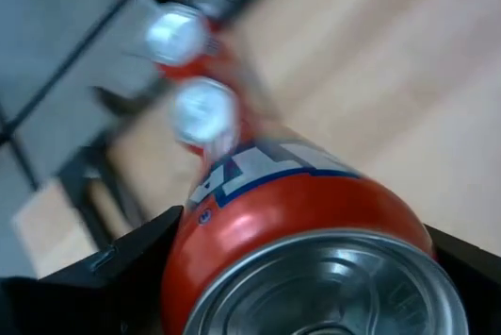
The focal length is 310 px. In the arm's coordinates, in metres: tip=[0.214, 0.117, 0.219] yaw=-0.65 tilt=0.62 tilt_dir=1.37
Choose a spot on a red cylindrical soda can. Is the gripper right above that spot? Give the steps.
Red cylindrical soda can: at (300, 259)
Going straight down, the gripper lands at: (271, 221)
Offset right in the image ≈ 0.015 m
Offset up in the image ≈ -0.009 m
Image right, in the arm's axes = (cos(yaw), sin(yaw)) = (cos(-0.65), sin(-0.65)) = (0.796, -0.605)
Image up, in the arm's axes = (-sin(yaw), cos(yaw)) = (0.605, 0.796)
Move = offset right × image right + offset up × image up = 0.015 × (0.796, -0.605) + (-0.009) × (0.605, 0.796) = (0.006, -0.016) m
Goal = tip + move = (0.214, 0.117) + (0.006, -0.016) = (0.220, 0.101) m
Length of the move = √(0.006² + (-0.016)²) = 0.017 m
Lined up (within 0.02 m)? 0.017 < 0.02, so yes
